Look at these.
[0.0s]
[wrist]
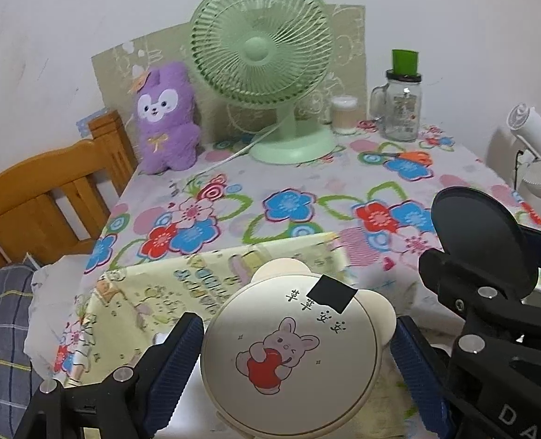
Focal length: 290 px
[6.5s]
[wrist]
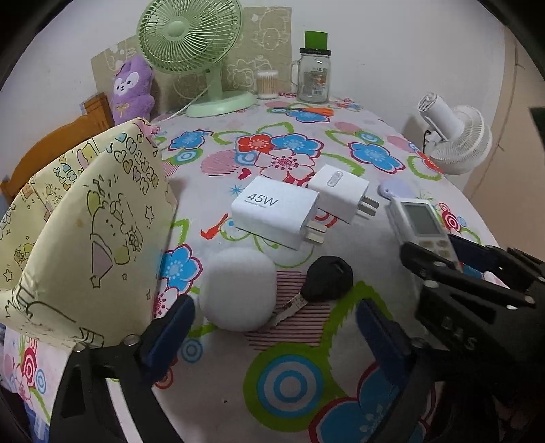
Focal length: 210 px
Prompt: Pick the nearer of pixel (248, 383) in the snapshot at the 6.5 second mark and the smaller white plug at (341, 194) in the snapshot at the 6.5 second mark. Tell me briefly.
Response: Closer: pixel (248, 383) in the snapshot at the 6.5 second mark

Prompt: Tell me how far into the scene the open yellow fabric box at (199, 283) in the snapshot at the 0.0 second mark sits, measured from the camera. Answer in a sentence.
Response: The camera is 21.8 centimeters from the open yellow fabric box at (199, 283) in the snapshot at the 0.0 second mark.

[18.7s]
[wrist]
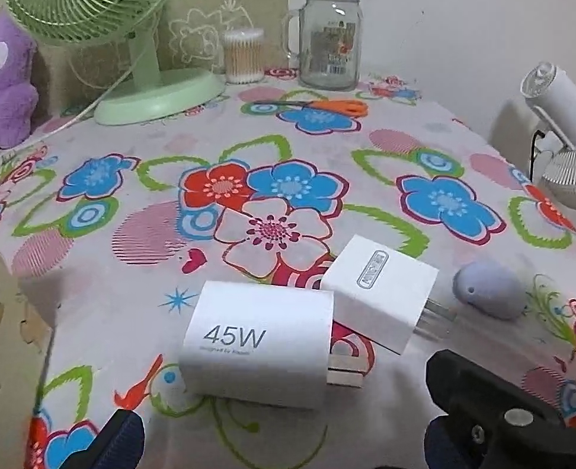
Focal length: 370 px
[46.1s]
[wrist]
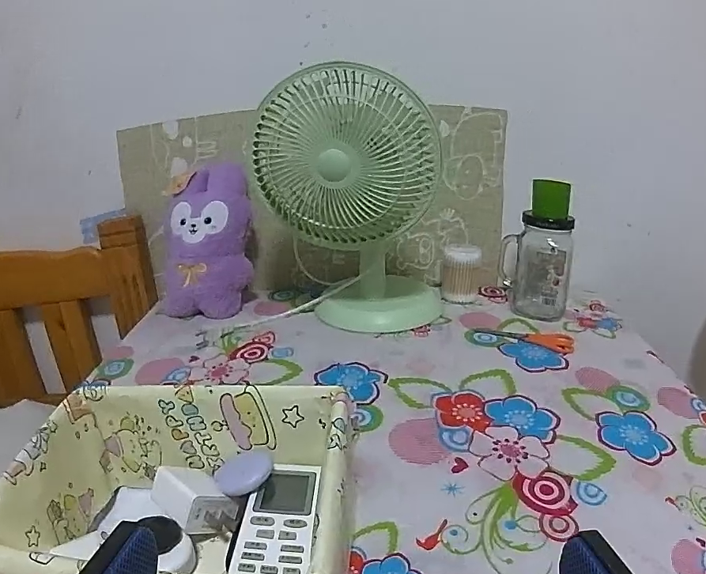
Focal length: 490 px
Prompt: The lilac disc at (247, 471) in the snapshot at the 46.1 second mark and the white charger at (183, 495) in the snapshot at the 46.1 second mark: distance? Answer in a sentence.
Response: That's roughly 4.3 centimeters.

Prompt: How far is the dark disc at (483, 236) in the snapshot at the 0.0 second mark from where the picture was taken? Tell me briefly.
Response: Close to 11.3 centimeters.

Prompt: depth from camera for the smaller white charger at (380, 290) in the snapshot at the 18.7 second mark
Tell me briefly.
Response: Around 15.1 centimeters.

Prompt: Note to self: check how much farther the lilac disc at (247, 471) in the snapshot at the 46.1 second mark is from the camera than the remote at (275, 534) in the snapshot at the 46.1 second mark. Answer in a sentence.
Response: That's about 4.1 centimeters.

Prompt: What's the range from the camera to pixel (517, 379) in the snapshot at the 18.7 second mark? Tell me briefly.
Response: Roughly 13.9 centimeters.

